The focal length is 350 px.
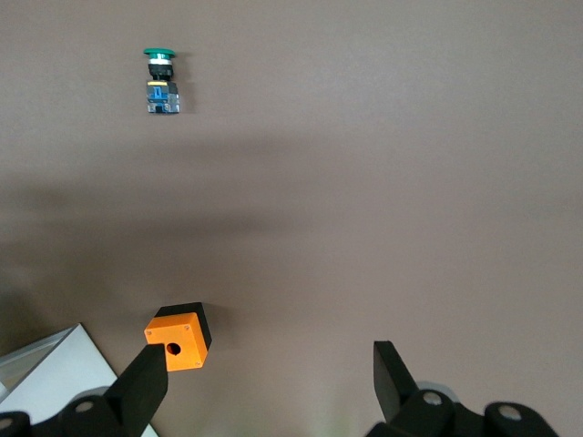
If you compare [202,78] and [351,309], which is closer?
[202,78]

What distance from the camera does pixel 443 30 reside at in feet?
1.48

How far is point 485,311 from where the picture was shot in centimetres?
57.0

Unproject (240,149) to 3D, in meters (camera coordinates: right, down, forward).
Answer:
(-0.077, -0.100, 0.505)

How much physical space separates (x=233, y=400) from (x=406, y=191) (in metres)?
0.48

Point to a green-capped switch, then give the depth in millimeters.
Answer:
(162, 79), 457 millimeters

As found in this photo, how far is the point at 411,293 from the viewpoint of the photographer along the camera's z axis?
1.851ft

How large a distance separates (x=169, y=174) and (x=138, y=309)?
0.785ft

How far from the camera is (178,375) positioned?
2.053 ft

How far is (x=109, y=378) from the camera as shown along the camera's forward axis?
59.4 centimetres

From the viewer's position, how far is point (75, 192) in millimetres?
530

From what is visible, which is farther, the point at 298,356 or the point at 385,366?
the point at 298,356

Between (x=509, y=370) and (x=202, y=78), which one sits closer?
(x=202, y=78)

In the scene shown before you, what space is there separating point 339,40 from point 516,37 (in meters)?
0.23

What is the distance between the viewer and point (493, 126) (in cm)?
48.4

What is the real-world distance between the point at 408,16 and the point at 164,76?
32.4 cm

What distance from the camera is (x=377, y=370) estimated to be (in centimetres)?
14.7

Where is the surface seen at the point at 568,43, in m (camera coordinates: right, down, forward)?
(0.355, -0.228, 0.451)
